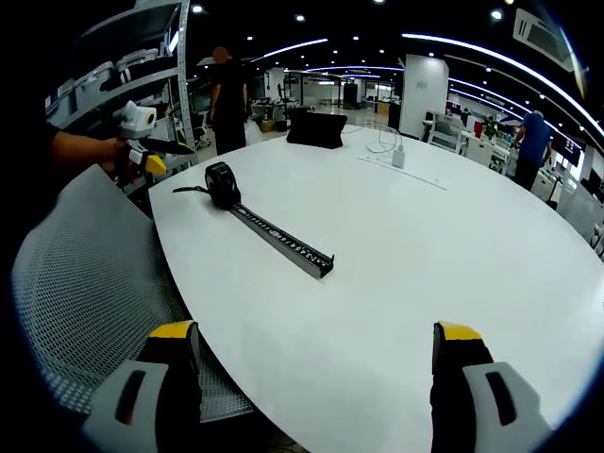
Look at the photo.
How much distance separates the camera from the spot at (262, 331) (centimeters)? Write numbers in words.
=> nineteen centimetres
The spot at (249, 206) closer than 30 centimetres to the lens?
=> no
between the spot at (404, 258) and the spot at (227, 171) which is further from camera
=> the spot at (227, 171)
By how much does the camera's distance to the spot at (154, 130) exceed its distance to the spot at (289, 232) (centimeters)? Write numbers in words.
=> fifty-six centimetres
Give the depth of the spot at (264, 308) relative to the camera. Answer in centimeters. Write numbers in words.
=> twenty-one centimetres
The spot at (154, 130) to the spot at (249, 206), how far (centimeters)? Write numbers in words.
=> one hundred seventeen centimetres
Please give distance of the spot at (404, 258) from the spot at (289, 232). Answer in centimeters. Write numbers in words.
=> eighteen centimetres
If I drew a straight line from the spot at (264, 308) to the spot at (227, 171), how long would it be (centimeters)? Write numbers in words.
=> twenty-seven centimetres
